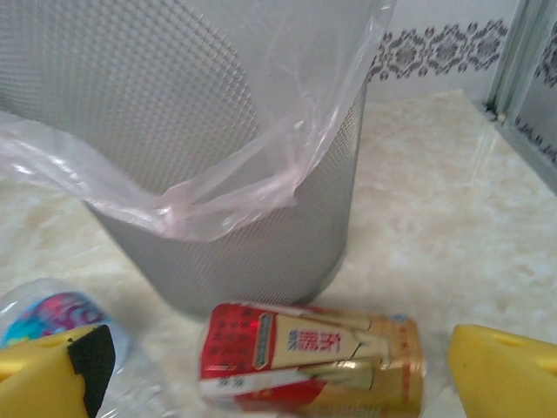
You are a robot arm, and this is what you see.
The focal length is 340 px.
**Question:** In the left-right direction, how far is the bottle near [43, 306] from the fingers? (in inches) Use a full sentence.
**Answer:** The off-center distance of the bottle near [43, 306] from the gripper centerline is 6.8 inches to the left.

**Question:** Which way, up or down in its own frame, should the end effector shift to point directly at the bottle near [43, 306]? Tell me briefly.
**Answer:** The gripper should go down.

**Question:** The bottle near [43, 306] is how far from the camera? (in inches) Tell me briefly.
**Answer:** The depth of the bottle near [43, 306] is 9.8 inches.

